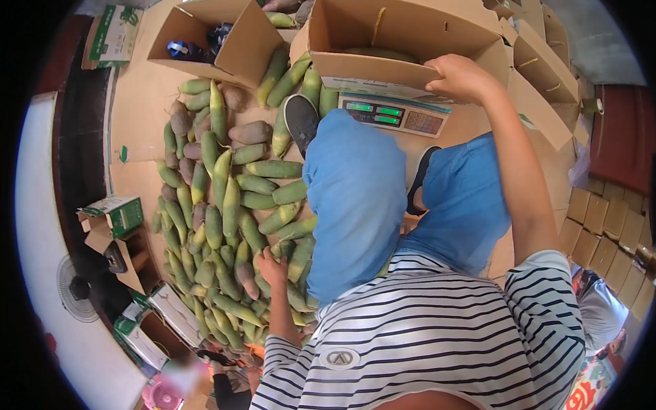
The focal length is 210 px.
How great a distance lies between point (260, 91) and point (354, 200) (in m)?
0.577

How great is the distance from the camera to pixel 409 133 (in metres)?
0.625

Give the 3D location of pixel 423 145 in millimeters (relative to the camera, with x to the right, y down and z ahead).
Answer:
(306, -191, 623)

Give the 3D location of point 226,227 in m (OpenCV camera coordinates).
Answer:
(-0.347, 0.076, 0.667)

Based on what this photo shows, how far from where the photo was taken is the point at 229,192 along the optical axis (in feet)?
2.084

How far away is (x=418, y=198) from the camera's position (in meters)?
0.572

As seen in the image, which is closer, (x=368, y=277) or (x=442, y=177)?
(x=368, y=277)

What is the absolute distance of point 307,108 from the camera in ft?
1.800

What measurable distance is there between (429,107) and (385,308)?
53.7 centimetres

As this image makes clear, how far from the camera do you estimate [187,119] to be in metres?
0.609

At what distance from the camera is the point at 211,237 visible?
68.9 cm

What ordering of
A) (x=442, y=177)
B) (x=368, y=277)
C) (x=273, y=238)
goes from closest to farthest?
(x=368, y=277)
(x=442, y=177)
(x=273, y=238)

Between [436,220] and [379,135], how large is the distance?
268mm

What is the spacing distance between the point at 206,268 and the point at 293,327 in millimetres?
425

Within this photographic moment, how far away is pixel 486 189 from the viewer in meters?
0.283

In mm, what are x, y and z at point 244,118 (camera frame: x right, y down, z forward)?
(-297, -301, 665)

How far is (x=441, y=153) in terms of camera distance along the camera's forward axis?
1.600 ft

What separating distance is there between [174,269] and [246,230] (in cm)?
43.5

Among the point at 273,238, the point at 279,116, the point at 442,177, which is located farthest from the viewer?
the point at 273,238

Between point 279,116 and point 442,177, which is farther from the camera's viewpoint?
point 279,116

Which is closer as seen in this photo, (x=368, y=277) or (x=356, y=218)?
(x=356, y=218)

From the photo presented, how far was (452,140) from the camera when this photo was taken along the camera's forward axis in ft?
1.938

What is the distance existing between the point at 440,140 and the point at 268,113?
579 millimetres
